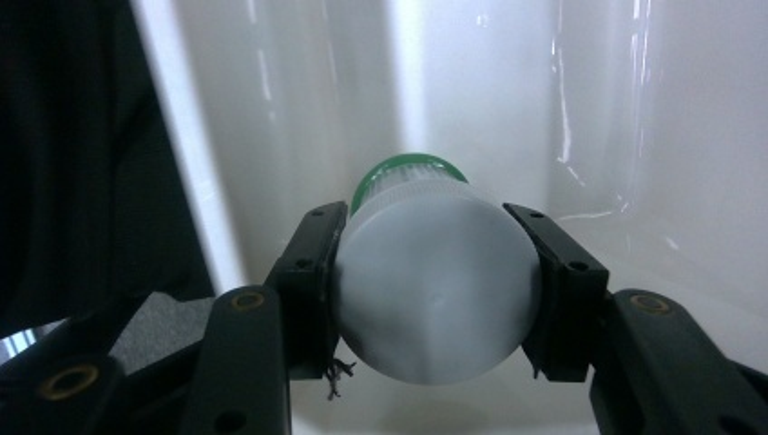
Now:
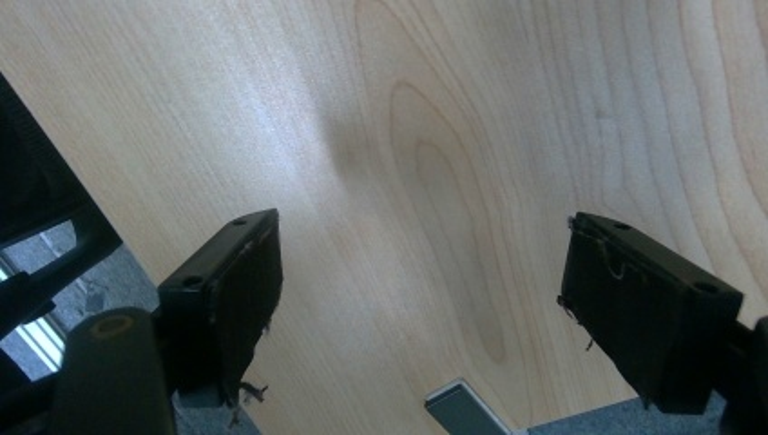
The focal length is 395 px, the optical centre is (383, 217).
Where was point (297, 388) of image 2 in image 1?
out of view
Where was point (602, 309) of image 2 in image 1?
on the gripper
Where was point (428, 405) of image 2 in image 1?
out of view
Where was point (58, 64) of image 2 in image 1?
hidden
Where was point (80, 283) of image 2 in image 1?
hidden
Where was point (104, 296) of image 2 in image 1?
hidden
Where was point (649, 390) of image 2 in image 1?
on the gripper
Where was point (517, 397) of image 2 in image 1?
out of view
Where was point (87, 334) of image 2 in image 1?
on the gripper
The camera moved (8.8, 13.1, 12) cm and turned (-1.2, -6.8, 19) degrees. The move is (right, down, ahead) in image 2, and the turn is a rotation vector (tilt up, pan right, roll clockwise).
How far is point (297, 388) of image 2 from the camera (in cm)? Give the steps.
Match in image 1: out of view, so can't triangulate
Depth by eye ≈ 18.1 cm
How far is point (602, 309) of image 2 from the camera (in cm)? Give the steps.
Match in image 1: it moves with the camera, so can't triangulate
Depth by eye ≈ 8.6 cm
